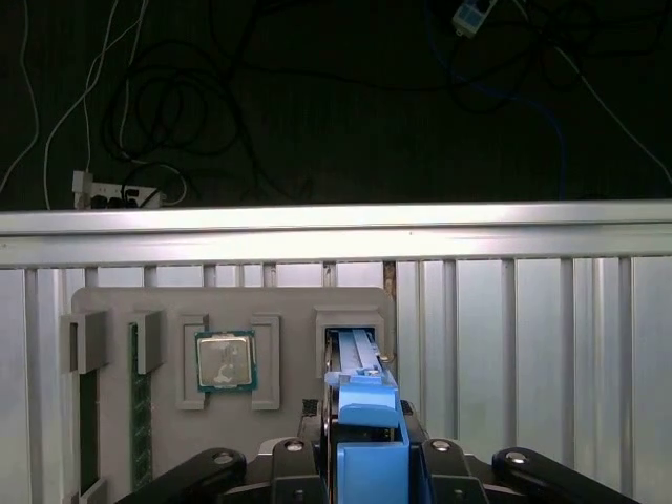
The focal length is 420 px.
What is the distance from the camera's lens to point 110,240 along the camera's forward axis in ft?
0.905

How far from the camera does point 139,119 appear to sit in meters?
1.105

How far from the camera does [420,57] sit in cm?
109.9

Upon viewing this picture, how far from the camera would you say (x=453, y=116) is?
110.4cm

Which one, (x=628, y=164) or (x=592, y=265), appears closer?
(x=592, y=265)

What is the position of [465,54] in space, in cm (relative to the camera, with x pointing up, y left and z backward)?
(54.3, -34.6, -110.0)

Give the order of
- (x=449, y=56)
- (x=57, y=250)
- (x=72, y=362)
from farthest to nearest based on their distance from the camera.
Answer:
1. (x=449, y=56)
2. (x=57, y=250)
3. (x=72, y=362)

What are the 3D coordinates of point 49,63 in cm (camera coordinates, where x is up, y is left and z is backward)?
(52.3, 77.2, -110.7)

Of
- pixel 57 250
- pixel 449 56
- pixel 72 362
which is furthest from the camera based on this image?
pixel 449 56

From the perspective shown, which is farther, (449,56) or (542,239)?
(449,56)

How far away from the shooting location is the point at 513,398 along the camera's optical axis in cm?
28.0

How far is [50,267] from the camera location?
0.275 m

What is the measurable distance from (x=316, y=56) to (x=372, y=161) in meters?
0.315

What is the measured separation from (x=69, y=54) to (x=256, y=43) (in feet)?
1.665

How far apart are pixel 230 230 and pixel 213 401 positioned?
0.370 ft

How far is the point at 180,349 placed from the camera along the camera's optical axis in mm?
259

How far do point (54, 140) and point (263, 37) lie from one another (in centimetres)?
62.8

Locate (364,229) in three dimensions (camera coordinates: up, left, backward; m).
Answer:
(0.019, -0.019, -0.278)

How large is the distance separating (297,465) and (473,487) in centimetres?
4.1

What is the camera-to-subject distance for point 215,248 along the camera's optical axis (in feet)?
0.908

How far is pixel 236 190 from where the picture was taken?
1.104m

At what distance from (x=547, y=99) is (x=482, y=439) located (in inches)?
43.26

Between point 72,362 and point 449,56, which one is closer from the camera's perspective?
point 72,362
